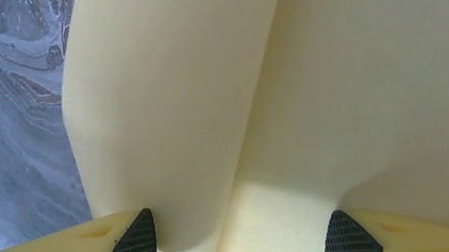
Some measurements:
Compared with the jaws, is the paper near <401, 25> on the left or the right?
right
